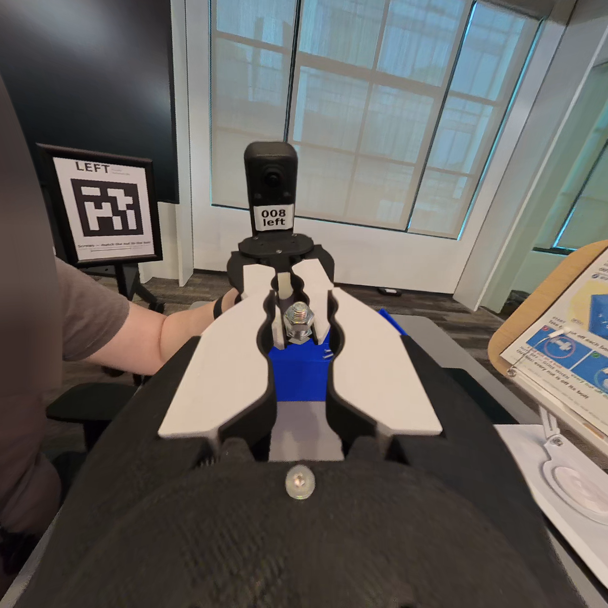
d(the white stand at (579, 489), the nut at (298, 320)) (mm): 520
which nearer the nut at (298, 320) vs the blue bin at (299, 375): nut
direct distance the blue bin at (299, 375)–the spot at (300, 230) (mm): 2659
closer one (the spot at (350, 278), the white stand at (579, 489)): white stand at (579, 489)
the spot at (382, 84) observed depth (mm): 2451
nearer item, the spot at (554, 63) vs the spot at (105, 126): spot at (105, 126)
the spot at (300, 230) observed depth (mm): 2899
